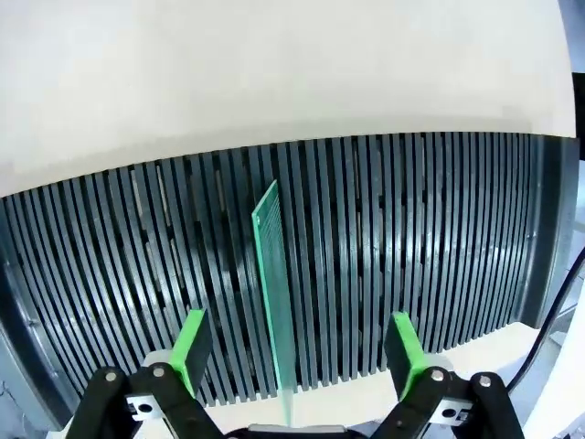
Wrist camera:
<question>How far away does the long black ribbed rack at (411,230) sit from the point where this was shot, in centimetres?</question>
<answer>Its depth is about 20.6 centimetres.</answer>
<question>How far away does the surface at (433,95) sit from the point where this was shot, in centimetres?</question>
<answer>Its depth is about 20.7 centimetres.</answer>
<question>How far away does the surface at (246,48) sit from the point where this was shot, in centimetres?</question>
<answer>Its depth is about 17.6 centimetres.</answer>
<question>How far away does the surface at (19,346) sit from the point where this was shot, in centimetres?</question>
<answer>Its depth is about 15.7 centimetres.</answer>
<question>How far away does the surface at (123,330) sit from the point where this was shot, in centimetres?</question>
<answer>Its depth is about 18.9 centimetres.</answer>
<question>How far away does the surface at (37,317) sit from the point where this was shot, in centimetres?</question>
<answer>Its depth is about 17.1 centimetres.</answer>
